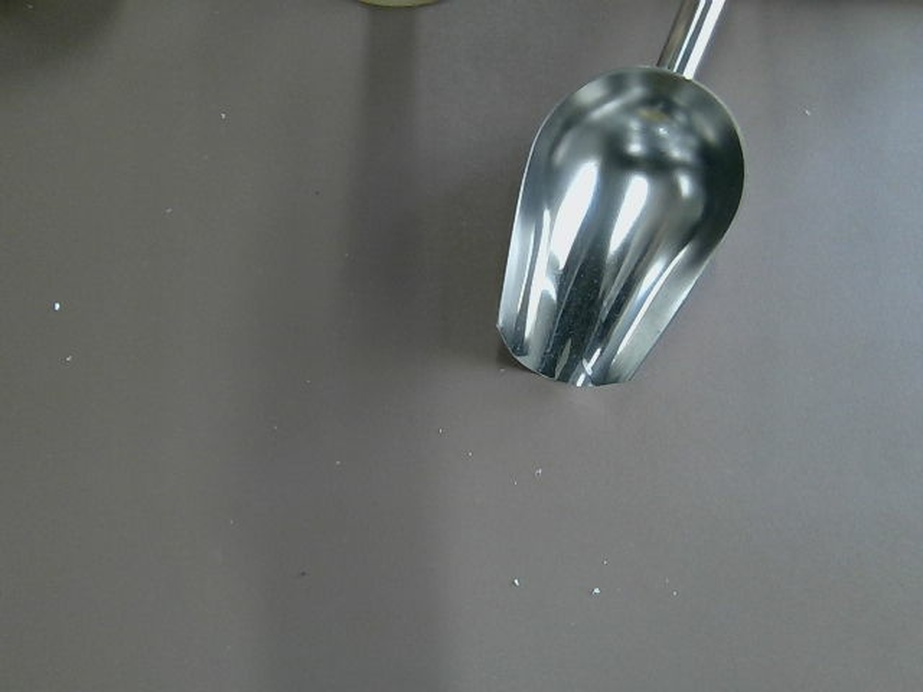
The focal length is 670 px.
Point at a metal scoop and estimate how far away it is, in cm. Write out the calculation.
Location: (632, 183)
Edges: (530, 158), (731, 216)
Size in pixels = sqrt((731 - 530)^2 + (216 - 158)^2) = 209 px
Physical size: about 9.5 cm
Distance from the camera = focal length * physical size / size in pixels = 670 * 9.5 / 209 = 30.5 cm
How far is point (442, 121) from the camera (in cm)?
34.6
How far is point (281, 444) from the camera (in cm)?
33.8
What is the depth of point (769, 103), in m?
0.34
